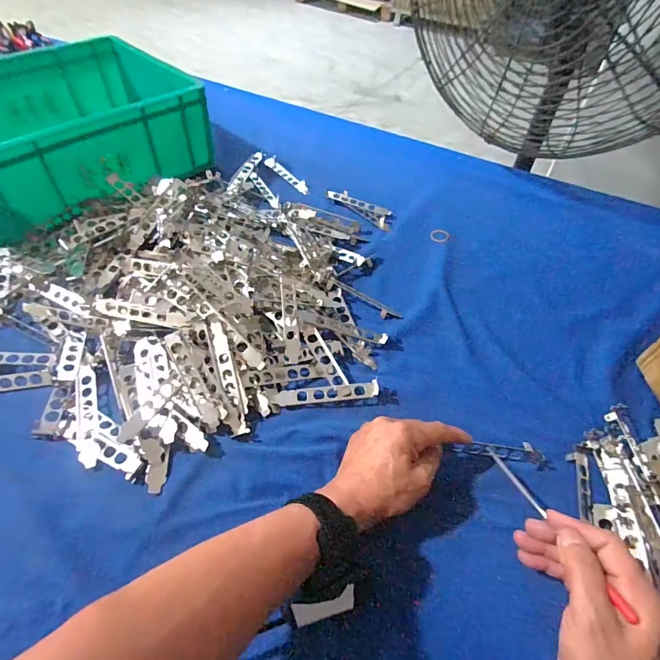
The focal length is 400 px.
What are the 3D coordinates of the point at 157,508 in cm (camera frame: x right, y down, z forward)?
(-16.6, 17.2, 38.6)

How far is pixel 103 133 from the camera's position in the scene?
2.016 feet

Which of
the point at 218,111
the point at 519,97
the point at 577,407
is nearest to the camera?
the point at 577,407

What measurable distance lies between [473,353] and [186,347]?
0.362 meters

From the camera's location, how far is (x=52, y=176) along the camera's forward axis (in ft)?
1.951

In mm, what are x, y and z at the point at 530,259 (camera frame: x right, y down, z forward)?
(312, -110, 622)

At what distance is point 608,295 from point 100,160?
2.601ft

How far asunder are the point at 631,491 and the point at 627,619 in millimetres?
167

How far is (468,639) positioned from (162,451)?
0.328m

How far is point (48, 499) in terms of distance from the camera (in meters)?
0.394

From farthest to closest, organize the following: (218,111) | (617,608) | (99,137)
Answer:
(218,111) > (99,137) > (617,608)

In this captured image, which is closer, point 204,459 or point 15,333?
point 204,459

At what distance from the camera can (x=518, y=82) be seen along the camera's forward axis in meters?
0.708

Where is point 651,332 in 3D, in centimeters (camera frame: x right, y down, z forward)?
(42.0, 0.3, 52.2)

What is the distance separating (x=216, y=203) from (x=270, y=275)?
19.7cm

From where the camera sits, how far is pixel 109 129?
0.615m

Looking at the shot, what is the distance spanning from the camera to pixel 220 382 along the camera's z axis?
449 mm

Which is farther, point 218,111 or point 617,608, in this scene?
point 218,111

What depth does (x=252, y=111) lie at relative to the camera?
96.7cm

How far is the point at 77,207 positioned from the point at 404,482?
635mm

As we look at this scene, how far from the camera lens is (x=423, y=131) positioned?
232.8 centimetres

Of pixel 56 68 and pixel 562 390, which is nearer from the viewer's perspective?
pixel 562 390

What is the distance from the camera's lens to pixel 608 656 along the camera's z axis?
255 millimetres
